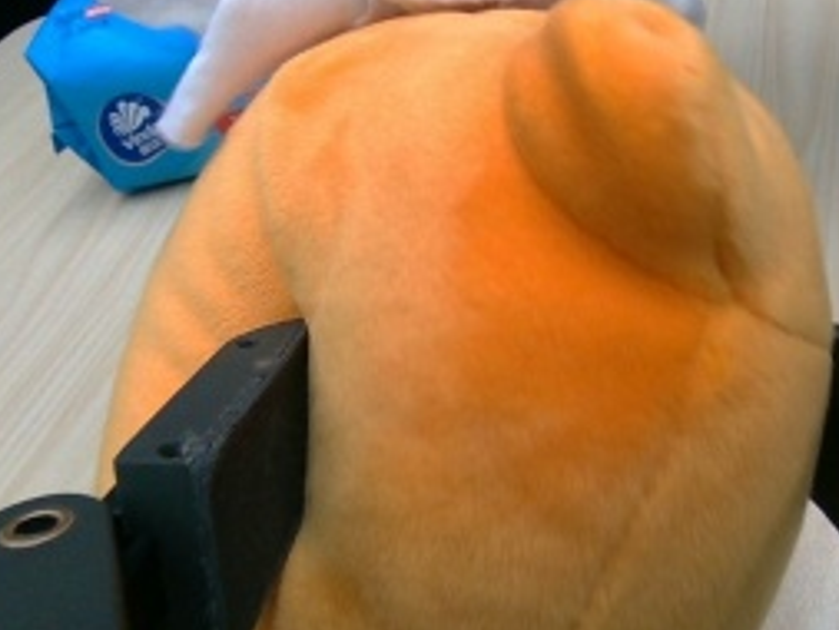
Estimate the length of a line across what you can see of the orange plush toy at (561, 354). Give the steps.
True span ≈ 8.9 cm
Opposite edges: (127, 354), (827, 354)
Apparent span = 827 - 127 = 700 px
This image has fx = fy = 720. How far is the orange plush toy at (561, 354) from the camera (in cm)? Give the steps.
Depth = focal length · true span / apparent span = 720 · 8.9 / 700 = 9.2 cm
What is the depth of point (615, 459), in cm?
7.7
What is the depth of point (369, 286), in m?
0.089
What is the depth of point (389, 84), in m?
0.098
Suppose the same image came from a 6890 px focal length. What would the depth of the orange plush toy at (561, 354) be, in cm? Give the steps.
Depth = focal length · true span / apparent span = 6890 · 8.9 / 700 = 87.6 cm
